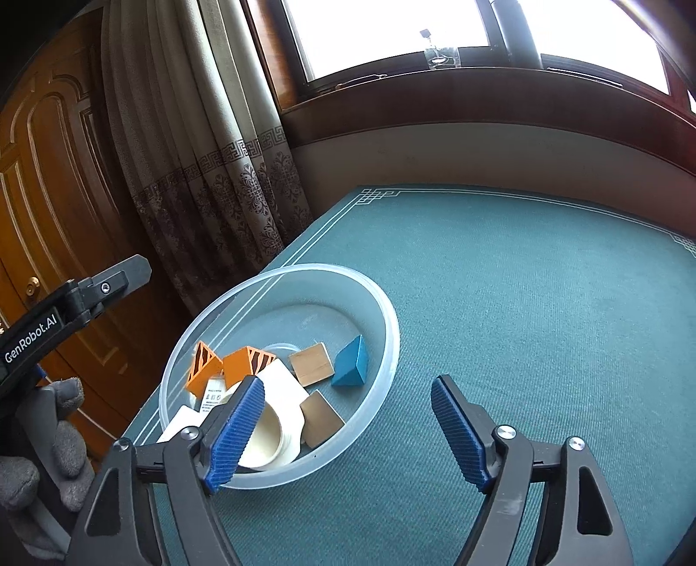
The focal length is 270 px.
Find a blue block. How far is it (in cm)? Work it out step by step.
Pixel: (351, 360)
Edges: (348, 385), (352, 341)
Apparent size = sqrt((352 - 348)^2 + (385 - 341)^2) = 44 px
Real size ≈ 3.4 cm
Depth = focal length * real size / apparent size = 270 * 3.4 / 44 = 20.9 cm
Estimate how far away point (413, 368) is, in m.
0.198
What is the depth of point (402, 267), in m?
0.292
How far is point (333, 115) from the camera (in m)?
0.502
